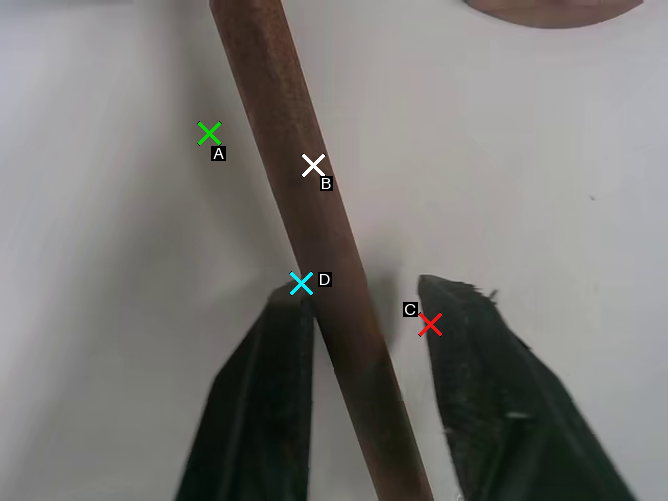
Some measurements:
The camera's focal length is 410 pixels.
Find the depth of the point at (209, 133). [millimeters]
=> 108mm
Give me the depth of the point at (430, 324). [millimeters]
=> 87mm
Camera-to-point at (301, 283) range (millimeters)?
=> 90mm
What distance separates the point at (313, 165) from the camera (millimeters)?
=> 78mm
